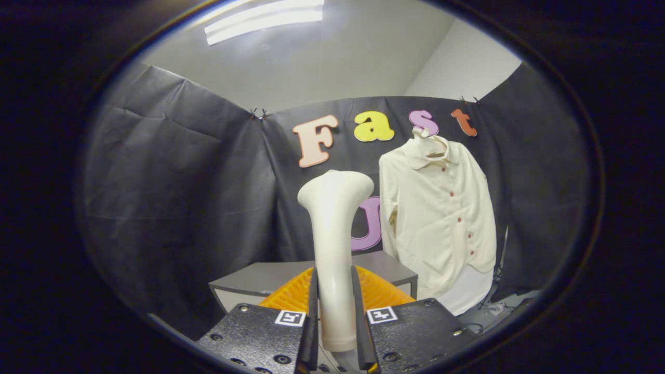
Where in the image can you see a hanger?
(434, 148)

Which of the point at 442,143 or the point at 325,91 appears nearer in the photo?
the point at 442,143

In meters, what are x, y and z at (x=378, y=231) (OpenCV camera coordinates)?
(0.207, 0.211, 0.785)

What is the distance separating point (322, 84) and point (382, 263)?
8.163 feet

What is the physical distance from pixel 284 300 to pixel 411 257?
445mm

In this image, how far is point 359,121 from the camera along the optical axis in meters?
0.923

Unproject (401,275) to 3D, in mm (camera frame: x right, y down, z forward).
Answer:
(143, 204, 310)

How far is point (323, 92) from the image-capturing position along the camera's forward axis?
2.066 m

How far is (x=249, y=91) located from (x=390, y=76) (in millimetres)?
2025

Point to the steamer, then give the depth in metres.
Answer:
(332, 244), 0.145 metres

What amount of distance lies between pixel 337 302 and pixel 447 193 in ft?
1.727

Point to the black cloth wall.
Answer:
[176, 182]

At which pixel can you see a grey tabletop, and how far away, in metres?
(249, 280), 0.356 metres

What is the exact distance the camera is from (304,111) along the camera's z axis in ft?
3.183

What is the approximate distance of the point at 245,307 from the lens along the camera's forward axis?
61 mm

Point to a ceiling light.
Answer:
(262,21)

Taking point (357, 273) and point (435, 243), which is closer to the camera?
point (357, 273)

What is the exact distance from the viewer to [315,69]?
1602 mm

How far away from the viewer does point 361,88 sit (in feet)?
6.856

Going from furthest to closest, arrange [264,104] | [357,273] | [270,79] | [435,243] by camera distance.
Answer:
[264,104]
[270,79]
[435,243]
[357,273]

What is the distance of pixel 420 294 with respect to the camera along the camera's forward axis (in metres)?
0.386

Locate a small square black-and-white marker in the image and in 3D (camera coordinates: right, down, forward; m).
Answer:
(290, 318), at (-0.023, 0.071, 0.060)

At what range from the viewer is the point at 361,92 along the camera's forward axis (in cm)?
219.8
